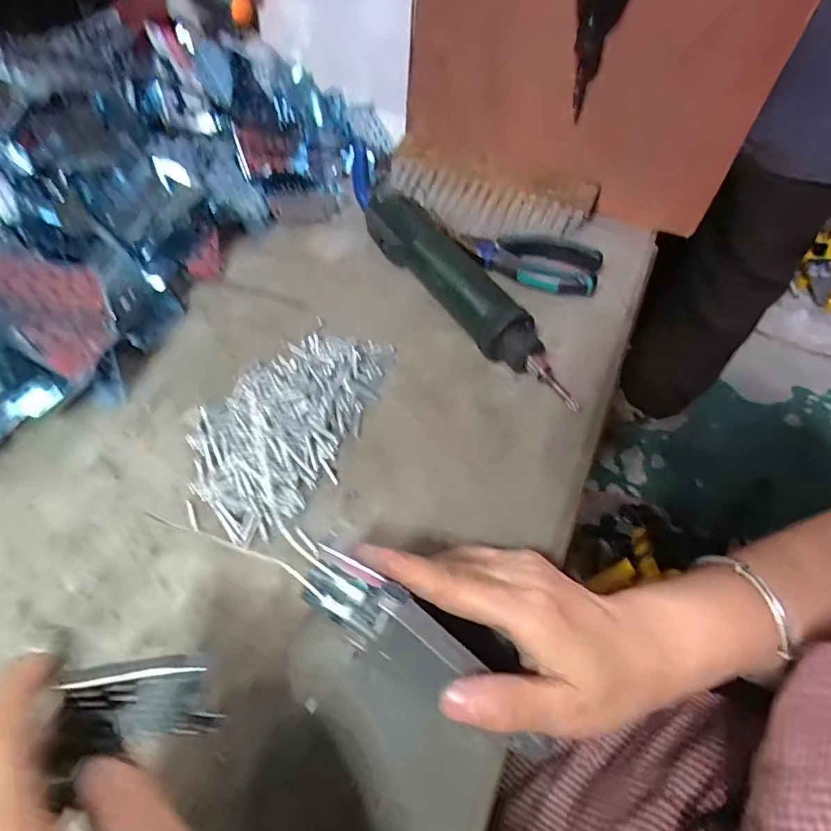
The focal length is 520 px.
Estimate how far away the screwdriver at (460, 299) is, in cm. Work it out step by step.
Edges: (369, 198), (578, 408)
True span parallel to the image plane ≈ 22.6 cm
Span in the image = sqrt((578 - 369)^2 + (408 - 198)^2) = 296 px
Depth = focal length * true span / span in the image = 520 * 22.6 / 296 = 39.7 cm
